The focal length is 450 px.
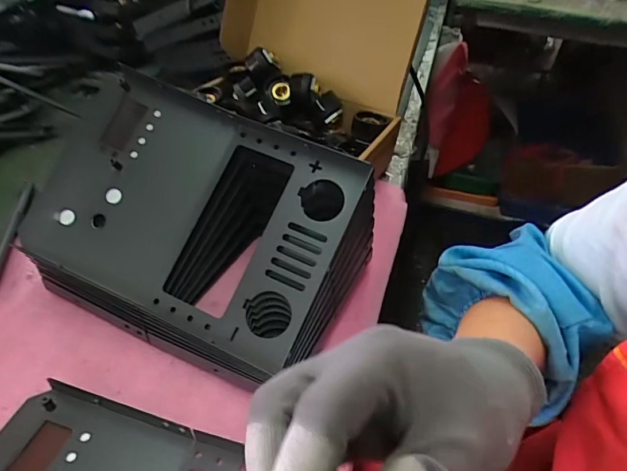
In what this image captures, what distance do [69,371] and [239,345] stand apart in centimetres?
11.1

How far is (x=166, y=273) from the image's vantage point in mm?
319

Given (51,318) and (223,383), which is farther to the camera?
(51,318)

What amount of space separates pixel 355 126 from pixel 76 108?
34.1 cm

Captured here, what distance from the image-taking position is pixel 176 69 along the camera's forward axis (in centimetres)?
60.8

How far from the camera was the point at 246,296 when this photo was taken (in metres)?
0.303

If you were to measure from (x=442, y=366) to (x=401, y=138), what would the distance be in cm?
42.0

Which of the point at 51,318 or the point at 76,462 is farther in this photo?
the point at 51,318

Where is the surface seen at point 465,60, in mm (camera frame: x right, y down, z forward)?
(329, -379, 975)

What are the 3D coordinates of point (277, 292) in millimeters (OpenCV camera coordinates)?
(-24, 38, 303)

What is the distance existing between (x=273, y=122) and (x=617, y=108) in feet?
4.445

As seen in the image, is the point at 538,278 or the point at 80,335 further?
the point at 80,335

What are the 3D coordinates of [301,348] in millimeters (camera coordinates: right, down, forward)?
(-8, 73, 290)

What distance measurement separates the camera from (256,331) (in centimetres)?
31.7

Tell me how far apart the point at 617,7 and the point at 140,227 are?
1.246 metres

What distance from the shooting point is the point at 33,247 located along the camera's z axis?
1.053 ft

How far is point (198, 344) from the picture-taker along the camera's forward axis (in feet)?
0.944

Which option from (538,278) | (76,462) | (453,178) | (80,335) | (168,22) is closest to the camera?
(76,462)

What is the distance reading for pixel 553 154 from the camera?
1386mm

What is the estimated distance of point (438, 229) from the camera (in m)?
1.535

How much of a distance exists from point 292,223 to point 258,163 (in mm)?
60

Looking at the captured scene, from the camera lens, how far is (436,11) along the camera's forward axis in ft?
3.075

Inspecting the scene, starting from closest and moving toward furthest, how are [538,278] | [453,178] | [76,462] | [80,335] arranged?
[76,462] < [538,278] < [80,335] < [453,178]
